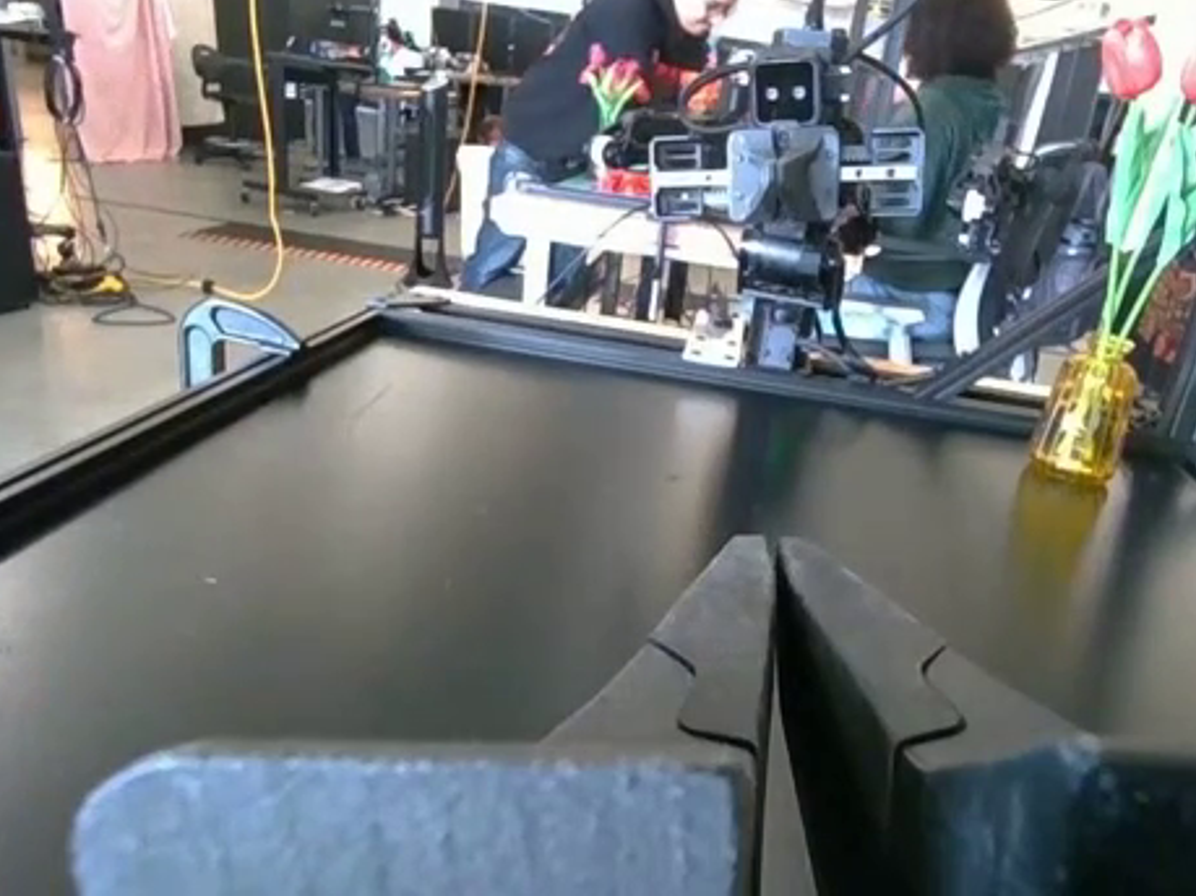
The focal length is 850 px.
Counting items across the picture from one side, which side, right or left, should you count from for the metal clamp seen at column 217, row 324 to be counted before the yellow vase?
left
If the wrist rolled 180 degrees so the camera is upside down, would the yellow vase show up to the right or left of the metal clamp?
left
